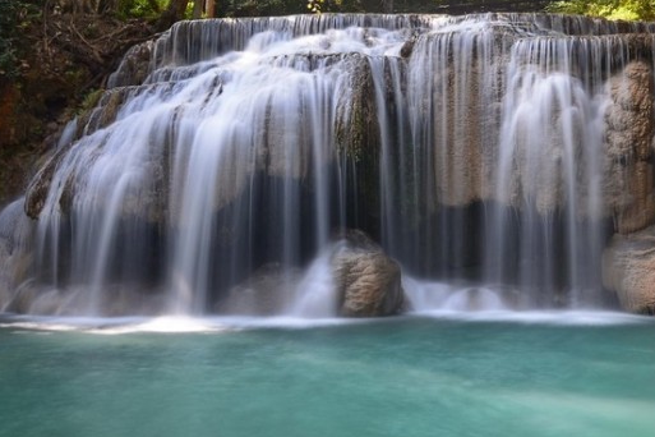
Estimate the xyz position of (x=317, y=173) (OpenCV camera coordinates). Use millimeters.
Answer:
(-133, -611, 11224)

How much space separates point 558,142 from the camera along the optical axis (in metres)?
11.0

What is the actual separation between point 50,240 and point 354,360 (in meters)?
5.53

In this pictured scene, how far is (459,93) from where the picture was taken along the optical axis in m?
11.5

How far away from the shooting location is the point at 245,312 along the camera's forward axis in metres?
10.5

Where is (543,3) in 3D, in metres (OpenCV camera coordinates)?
(7.69, -7.67, 28.88)

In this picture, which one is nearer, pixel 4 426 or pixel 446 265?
pixel 4 426

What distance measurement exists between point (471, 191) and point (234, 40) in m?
5.63

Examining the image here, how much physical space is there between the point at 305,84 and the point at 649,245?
501cm

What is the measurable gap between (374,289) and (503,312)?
1.72m

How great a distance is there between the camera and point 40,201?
11585mm

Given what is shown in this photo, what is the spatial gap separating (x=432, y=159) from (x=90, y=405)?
6539 mm

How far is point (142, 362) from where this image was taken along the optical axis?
768 centimetres

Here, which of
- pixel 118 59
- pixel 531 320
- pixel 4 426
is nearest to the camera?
pixel 4 426

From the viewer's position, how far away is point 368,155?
11203 millimetres

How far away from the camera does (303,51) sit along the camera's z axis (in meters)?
13.5

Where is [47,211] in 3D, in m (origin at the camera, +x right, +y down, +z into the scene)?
(-3.72, -0.10, 11.48)

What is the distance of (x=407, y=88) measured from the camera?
11705 millimetres

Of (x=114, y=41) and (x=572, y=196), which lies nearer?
(x=572, y=196)

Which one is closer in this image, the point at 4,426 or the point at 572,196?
the point at 4,426

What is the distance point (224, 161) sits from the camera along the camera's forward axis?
1116 cm

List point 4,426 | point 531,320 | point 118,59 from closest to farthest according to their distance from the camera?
point 4,426, point 531,320, point 118,59

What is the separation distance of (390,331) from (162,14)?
10820 millimetres
